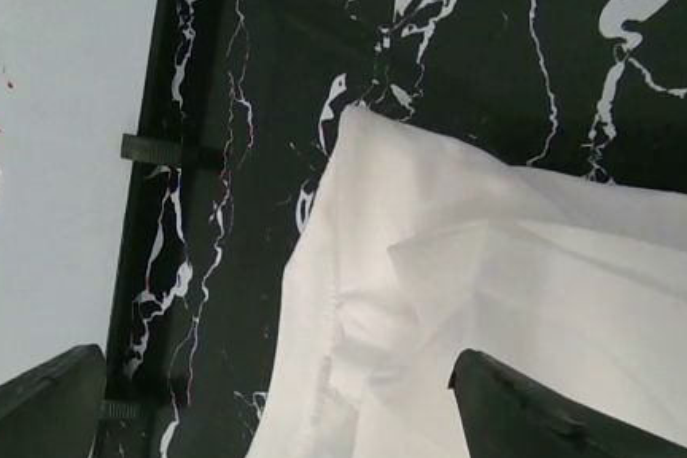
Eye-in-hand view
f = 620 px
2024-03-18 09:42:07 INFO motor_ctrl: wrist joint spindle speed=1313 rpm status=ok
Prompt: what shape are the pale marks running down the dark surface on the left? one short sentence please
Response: they're thin, jagged, branching lines like veins or cracks.

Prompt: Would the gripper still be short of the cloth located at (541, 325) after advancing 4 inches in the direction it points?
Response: No.

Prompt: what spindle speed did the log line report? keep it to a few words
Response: 1313 rpm

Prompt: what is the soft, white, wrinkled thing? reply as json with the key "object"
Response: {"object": "cloth"}

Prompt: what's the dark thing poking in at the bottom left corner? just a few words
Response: a gripper finger

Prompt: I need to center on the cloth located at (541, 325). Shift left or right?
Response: Right.

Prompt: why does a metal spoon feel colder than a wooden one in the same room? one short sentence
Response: metal conducts heat away from your hand faster than wood does.

